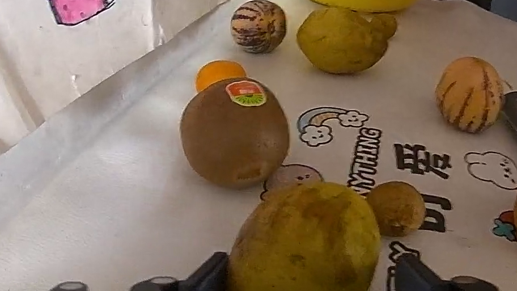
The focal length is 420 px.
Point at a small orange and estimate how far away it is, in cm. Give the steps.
Location: (223, 66)
Edges: (195, 79), (240, 65)
Apparent span = sqrt((240 - 195)^2 + (79 - 65)^2) = 47 px
Real span: about 3.2 cm
Distance from the camera = focal length * real span / apparent span = 420 * 3.2 / 47 = 28.6 cm
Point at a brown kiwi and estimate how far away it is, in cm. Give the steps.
Location: (235, 146)
Edges: (207, 87), (261, 182)
Apparent span = sqrt((261 - 207)^2 + (182 - 87)^2) = 109 px
Real span: about 5.5 cm
Distance from the camera = focal length * real span / apparent span = 420 * 5.5 / 109 = 21.2 cm
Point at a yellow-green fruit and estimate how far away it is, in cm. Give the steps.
Location: (301, 263)
Edges: (227, 269), (371, 279)
Apparent span = sqrt((371 - 227)^2 + (279 - 269)^2) = 144 px
Real span: about 4.6 cm
Distance from the camera = focal length * real span / apparent span = 420 * 4.6 / 144 = 13.4 cm
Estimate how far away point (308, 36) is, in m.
0.32
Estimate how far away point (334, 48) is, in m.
0.32
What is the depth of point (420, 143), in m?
0.27
